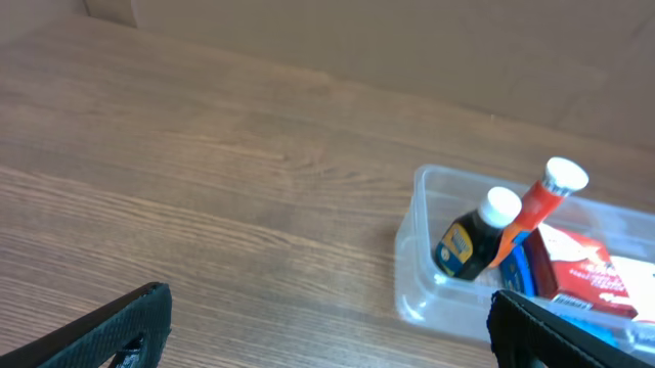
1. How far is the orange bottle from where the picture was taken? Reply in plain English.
Its depth is about 11.2in.
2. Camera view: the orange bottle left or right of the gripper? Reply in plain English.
Right, judging by the image.
